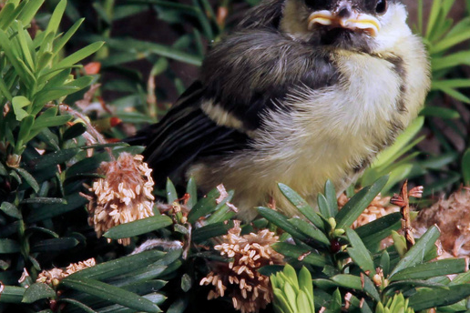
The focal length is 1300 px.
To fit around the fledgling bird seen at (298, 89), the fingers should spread 2 inches.
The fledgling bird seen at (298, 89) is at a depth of 13 inches.
